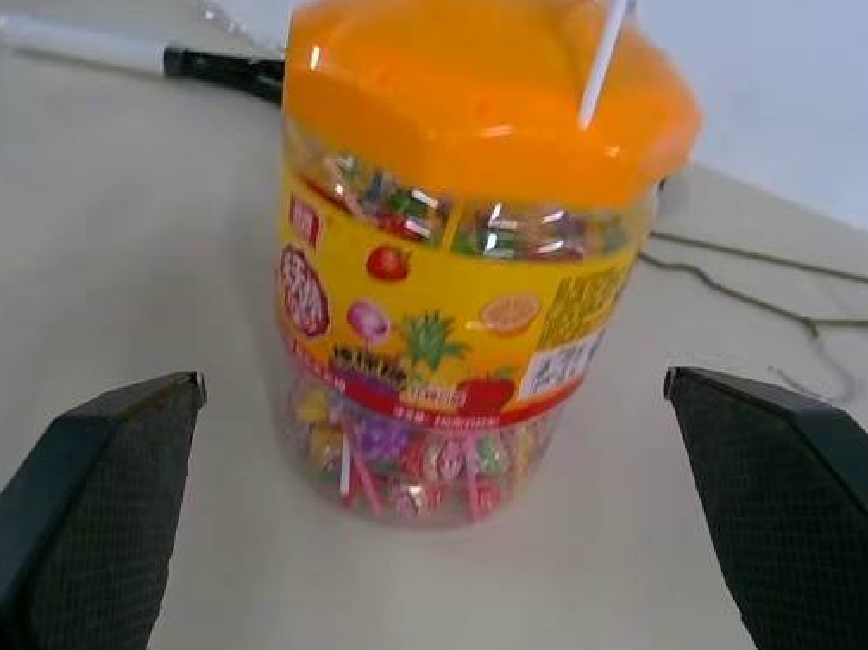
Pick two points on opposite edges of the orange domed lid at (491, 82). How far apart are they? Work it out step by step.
True span ≈ 12.4 cm
Opposite edges: (289, 57), (696, 108)
Span in pixels = √((696 - 289)² + (108 - 57)²) = 410 px
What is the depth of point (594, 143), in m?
0.183
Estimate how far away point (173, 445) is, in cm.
8.8
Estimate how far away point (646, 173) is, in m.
0.194
